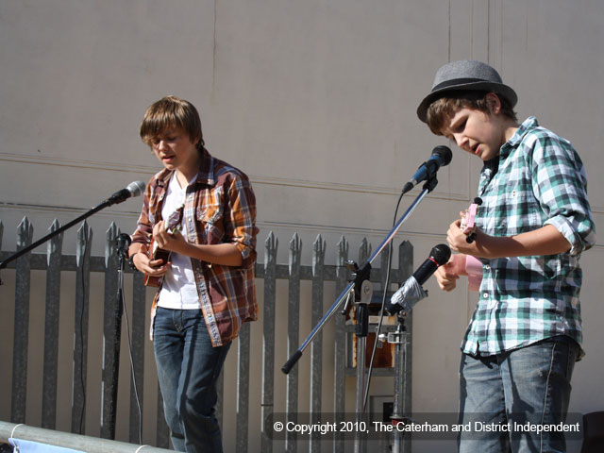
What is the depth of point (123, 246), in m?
3.553
